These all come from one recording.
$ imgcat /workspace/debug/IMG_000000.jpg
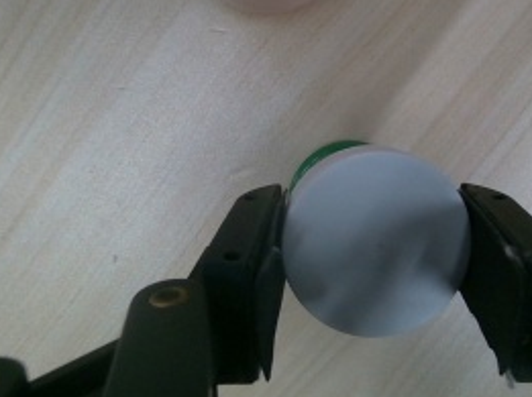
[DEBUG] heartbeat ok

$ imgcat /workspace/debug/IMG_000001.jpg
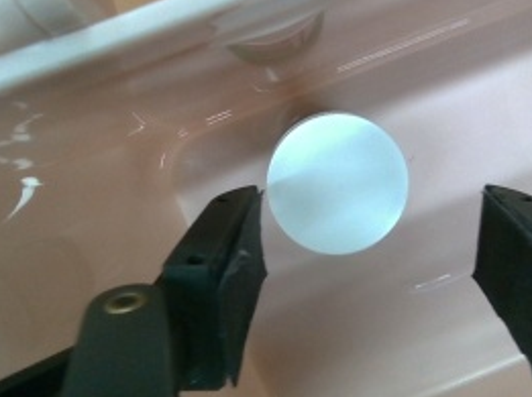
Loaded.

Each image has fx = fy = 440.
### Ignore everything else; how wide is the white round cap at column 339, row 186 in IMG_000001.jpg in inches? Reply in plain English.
About 1.6 inches, judging by the image.

